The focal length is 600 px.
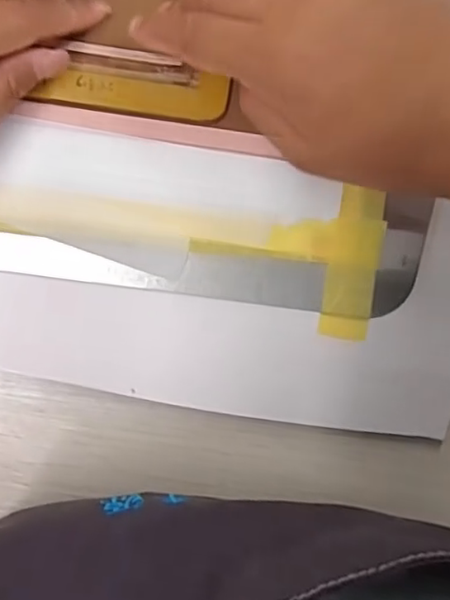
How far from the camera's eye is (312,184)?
0.298m

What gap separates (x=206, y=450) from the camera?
314mm

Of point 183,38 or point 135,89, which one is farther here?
point 135,89

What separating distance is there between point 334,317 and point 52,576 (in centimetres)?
17.3

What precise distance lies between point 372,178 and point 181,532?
152 mm

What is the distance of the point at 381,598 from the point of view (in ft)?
0.722

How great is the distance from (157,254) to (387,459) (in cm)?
16.4

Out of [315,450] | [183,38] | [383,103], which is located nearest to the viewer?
[383,103]

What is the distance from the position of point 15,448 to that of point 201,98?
20.4cm

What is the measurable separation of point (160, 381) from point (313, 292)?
89 millimetres

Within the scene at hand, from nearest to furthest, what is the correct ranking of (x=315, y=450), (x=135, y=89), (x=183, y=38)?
(x=183, y=38) < (x=135, y=89) < (x=315, y=450)

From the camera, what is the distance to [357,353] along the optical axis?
1.003 ft

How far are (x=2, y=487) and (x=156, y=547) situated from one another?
13.3 centimetres

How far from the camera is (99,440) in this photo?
12.31 inches

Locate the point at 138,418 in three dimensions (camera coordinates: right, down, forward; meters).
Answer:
(-0.046, 0.062, 0.311)

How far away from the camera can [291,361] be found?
30.4 centimetres

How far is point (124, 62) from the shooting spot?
0.932 ft

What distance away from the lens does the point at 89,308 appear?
0.301 metres

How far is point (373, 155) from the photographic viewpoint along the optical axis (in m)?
0.224

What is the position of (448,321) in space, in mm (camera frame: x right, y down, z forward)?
(111, 10, 309)

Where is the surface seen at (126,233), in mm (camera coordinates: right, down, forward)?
(-49, -33, 292)

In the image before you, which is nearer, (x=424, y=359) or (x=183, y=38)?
(x=183, y=38)
